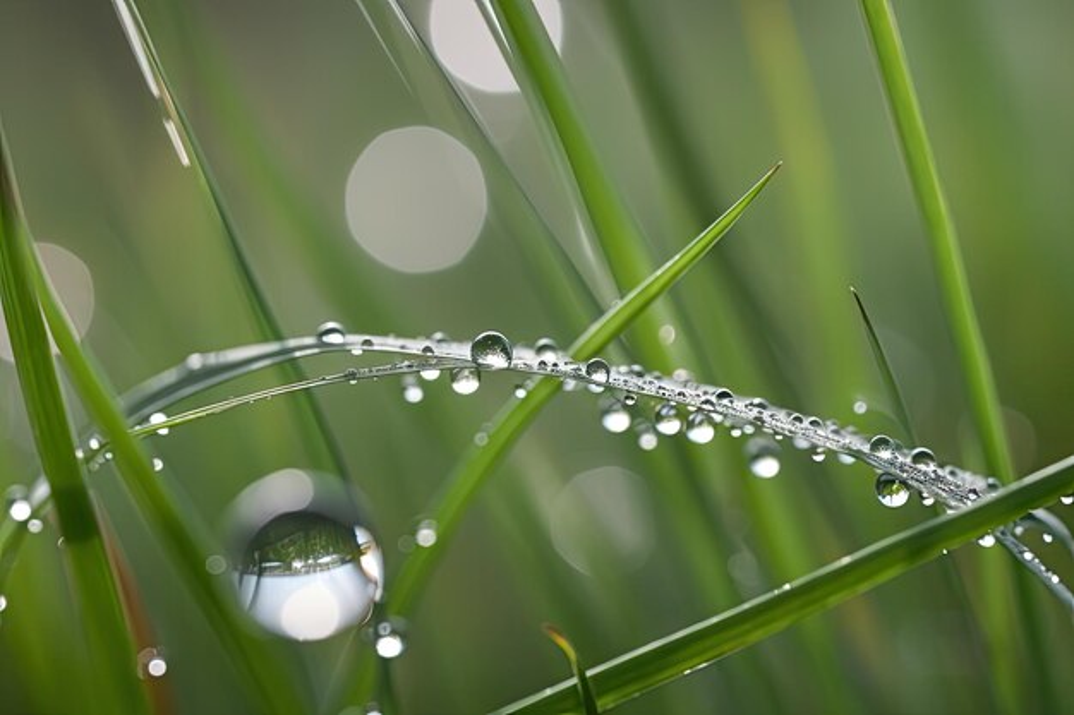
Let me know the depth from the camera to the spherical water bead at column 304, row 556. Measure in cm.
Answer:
5.5
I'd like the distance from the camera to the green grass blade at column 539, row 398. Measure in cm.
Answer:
5.4
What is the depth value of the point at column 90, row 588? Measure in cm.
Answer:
4.7
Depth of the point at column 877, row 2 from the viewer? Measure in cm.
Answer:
5.5
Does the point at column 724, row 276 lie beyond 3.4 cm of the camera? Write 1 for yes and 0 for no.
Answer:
1
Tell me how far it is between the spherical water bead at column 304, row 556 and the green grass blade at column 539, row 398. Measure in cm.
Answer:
0.9
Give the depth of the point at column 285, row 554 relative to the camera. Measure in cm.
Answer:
5.5
